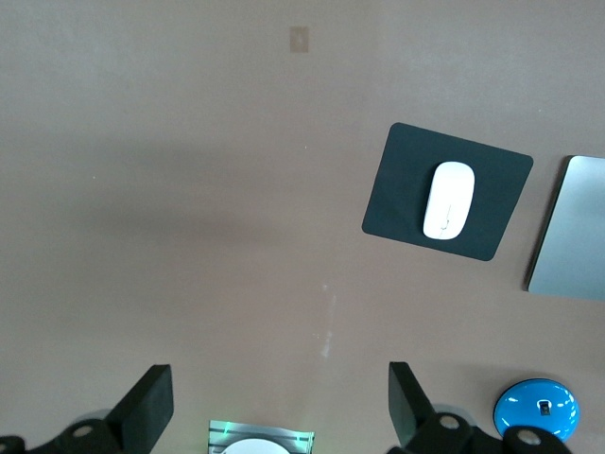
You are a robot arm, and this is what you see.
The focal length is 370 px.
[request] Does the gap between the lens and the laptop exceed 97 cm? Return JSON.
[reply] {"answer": false}
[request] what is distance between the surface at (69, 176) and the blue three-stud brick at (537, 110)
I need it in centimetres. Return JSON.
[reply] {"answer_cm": null}
